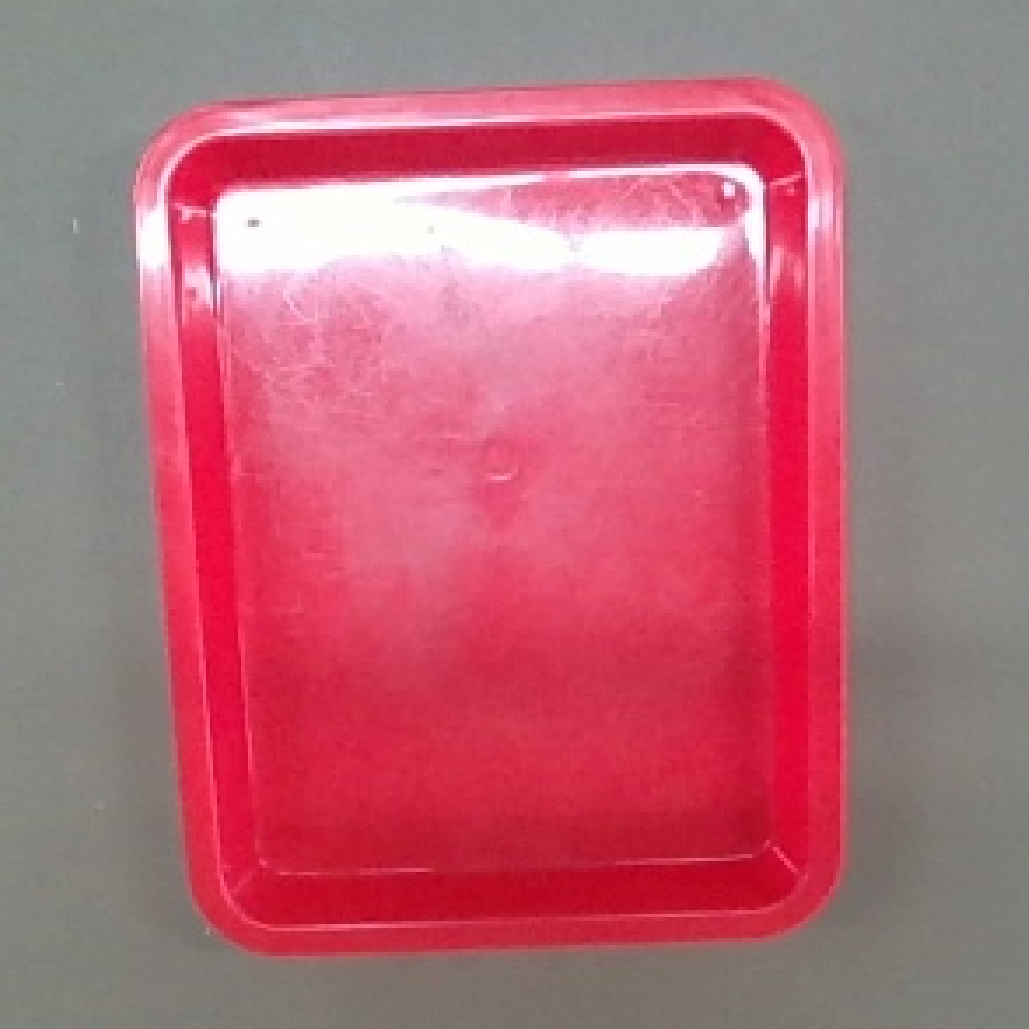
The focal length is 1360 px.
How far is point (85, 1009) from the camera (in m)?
0.59
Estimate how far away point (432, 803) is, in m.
0.57
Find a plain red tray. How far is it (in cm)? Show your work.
Pixel: (495, 351)
Edge pixels: (484, 91), (523, 941)
Size in the image = sqrt((523 - 484)**2 + (941 - 91)**2) = 851 px
Real size ~ 33.3 cm
Distance from the camera = focal length * real size / size in the image = 1360 * 33.3 / 851 = 53.2 cm
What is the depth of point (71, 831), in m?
0.58
